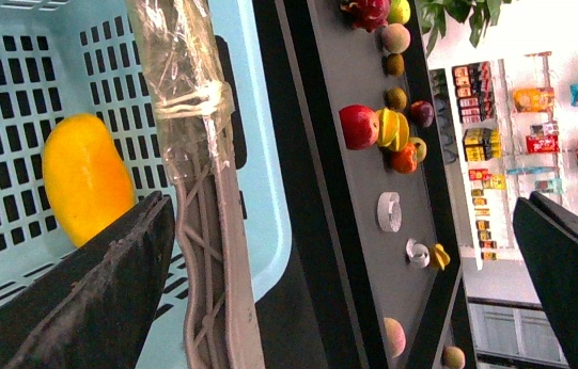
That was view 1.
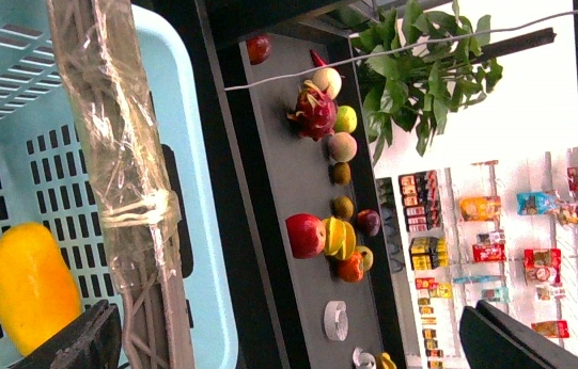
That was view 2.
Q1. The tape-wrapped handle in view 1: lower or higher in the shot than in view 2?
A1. higher

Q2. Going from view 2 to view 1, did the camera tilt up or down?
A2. down

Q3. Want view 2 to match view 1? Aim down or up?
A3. down

